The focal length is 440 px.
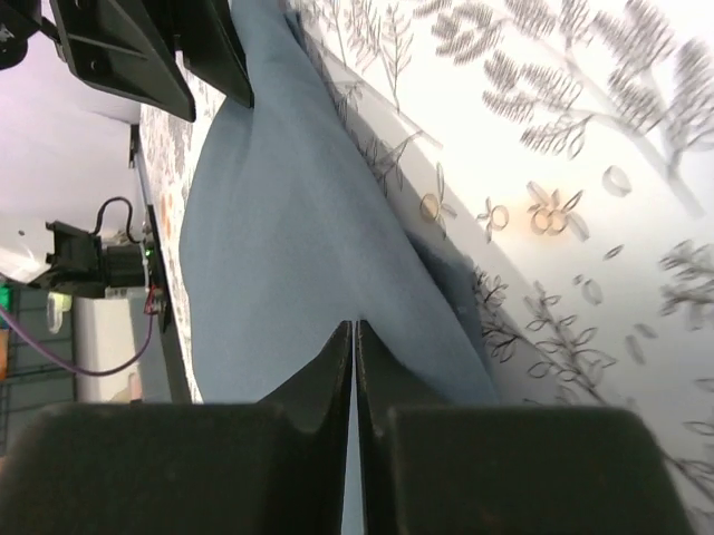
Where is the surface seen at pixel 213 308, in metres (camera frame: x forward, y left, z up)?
(0.261, 0.086, -0.021)

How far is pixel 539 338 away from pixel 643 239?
0.033 m

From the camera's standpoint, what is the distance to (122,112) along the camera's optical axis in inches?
28.84

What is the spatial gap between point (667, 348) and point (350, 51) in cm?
14.8

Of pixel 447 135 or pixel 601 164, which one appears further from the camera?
pixel 447 135

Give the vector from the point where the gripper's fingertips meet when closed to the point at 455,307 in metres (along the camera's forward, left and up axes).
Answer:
(-0.021, -0.030, 0.009)

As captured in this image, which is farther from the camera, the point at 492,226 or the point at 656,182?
the point at 492,226

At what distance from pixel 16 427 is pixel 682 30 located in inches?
110.04

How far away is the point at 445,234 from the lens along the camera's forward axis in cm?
13.2

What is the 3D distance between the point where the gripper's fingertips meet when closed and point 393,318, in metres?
0.027

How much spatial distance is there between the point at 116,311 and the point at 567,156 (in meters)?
2.795

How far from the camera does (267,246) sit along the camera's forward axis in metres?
0.208

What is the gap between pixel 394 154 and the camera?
0.151 metres

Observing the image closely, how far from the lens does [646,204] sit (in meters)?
0.084

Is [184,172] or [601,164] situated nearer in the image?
[601,164]

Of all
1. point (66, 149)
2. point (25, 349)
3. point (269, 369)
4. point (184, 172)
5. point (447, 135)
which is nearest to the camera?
point (447, 135)

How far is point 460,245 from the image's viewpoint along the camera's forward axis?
0.417 feet

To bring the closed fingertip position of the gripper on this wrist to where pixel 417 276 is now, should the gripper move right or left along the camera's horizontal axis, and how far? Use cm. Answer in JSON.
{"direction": "right", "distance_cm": 1.9}

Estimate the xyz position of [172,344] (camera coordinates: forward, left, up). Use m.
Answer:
(0.563, 0.238, -0.094)

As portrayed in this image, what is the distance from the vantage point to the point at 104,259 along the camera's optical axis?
0.580 metres

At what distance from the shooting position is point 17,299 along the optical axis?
2.431 metres

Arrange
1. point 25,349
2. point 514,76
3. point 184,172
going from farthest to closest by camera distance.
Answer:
point 25,349 > point 184,172 > point 514,76

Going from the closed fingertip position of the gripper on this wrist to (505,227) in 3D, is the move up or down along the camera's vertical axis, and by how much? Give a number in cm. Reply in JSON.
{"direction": "up", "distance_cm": 3.1}

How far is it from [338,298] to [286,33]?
0.129 metres

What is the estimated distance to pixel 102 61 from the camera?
234 mm

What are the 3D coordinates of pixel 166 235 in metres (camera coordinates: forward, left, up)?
(0.552, 0.241, 0.046)
